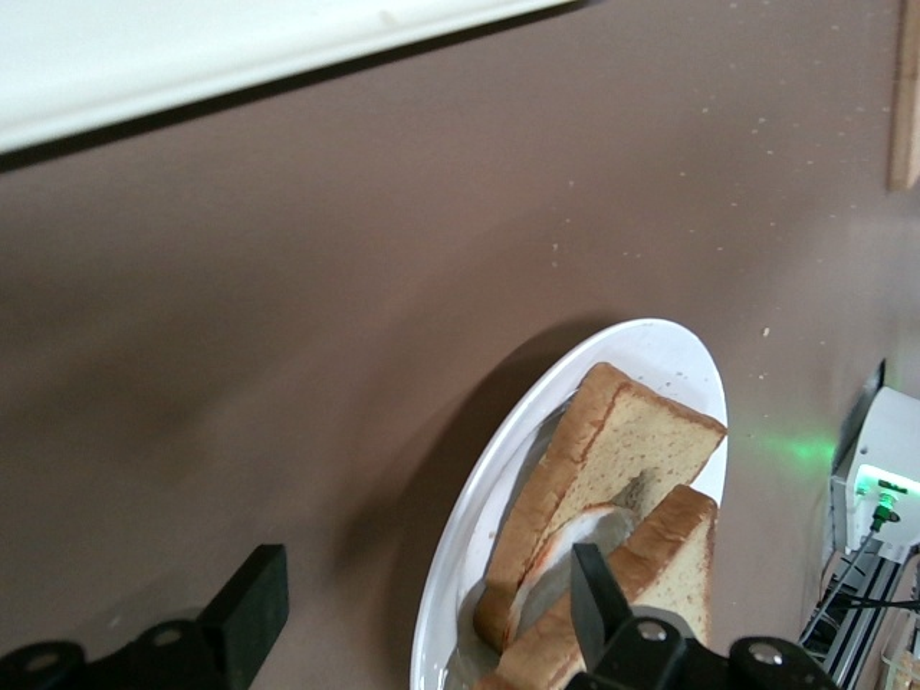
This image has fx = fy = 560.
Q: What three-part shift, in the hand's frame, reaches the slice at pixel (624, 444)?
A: Right by 7.8 centimeters, up by 1.6 centimeters, forward by 7.2 centimeters.
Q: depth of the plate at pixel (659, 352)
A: 25.6 centimeters.
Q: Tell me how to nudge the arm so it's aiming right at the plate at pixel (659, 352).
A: Right by 10.0 centimeters, up by 5.3 centimeters.
